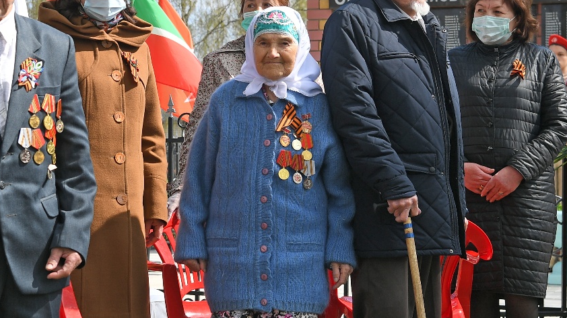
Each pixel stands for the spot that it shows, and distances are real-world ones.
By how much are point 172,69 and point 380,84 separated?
10.2 feet

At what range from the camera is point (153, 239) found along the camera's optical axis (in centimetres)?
423

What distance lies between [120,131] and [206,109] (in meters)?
0.41

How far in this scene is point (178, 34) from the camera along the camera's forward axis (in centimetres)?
717

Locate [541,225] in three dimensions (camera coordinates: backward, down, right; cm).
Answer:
(-505, 34, 131)

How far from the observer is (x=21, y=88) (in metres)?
2.94

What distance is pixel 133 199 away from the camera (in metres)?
4.02

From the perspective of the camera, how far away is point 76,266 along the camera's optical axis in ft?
9.87

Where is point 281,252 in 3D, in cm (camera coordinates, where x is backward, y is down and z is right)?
(-381, 37, -1)

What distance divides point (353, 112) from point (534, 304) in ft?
5.97

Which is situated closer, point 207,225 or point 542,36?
point 207,225

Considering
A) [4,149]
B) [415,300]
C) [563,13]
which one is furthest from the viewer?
[563,13]

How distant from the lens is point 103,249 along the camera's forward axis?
13.0 feet

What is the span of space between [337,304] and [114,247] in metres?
1.02

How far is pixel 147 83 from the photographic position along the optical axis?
422 cm

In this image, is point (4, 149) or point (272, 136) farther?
point (272, 136)

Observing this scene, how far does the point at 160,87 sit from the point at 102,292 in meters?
3.38

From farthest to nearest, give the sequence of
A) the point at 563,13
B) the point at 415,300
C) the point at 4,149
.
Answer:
the point at 563,13 > the point at 415,300 > the point at 4,149

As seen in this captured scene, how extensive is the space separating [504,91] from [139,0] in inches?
114

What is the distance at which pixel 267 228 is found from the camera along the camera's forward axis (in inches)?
151

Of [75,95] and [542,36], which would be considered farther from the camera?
[542,36]

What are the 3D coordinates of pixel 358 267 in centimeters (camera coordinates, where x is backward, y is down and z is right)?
(-403, 45, 31)

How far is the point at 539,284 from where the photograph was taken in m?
5.03
